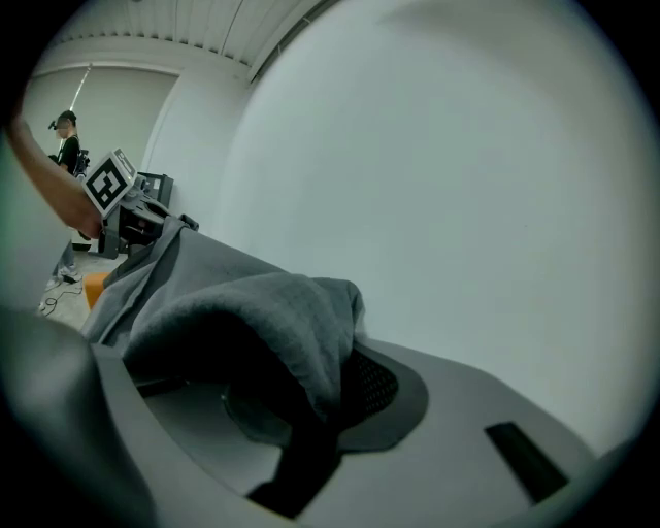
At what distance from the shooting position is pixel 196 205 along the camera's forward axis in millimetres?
1500

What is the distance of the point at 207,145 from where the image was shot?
1332 mm
